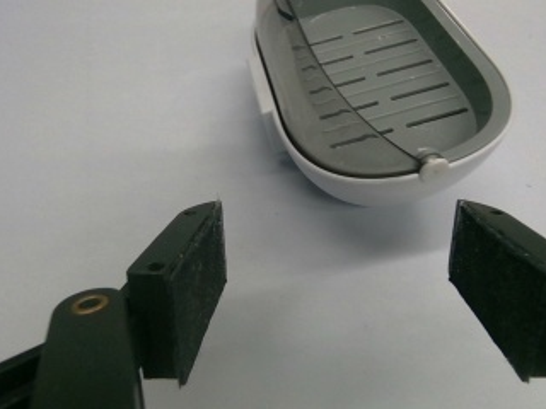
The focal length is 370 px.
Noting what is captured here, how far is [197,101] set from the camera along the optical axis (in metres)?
0.191

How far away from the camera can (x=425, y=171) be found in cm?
11.6

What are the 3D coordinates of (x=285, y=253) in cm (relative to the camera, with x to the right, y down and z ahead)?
(0.5, 1.9, 14.7)

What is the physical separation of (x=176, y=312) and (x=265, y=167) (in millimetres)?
109

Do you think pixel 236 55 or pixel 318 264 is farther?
pixel 236 55

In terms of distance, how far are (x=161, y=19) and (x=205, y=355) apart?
7.81 inches

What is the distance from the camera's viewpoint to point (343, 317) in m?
0.133

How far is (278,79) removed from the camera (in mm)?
157

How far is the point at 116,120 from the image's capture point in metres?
0.179

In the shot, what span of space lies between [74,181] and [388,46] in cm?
15.1

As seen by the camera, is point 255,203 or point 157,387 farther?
point 255,203

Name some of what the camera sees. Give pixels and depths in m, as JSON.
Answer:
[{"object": "dish", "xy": [383, 94], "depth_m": 0.155}]

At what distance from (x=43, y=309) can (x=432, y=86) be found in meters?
0.168

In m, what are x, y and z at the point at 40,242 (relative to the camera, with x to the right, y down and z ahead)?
(-0.085, 0.014, 0.142)

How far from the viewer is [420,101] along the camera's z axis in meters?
0.148

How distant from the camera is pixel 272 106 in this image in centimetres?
14.6

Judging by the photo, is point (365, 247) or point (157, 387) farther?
point (365, 247)

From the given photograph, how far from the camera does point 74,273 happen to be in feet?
0.446
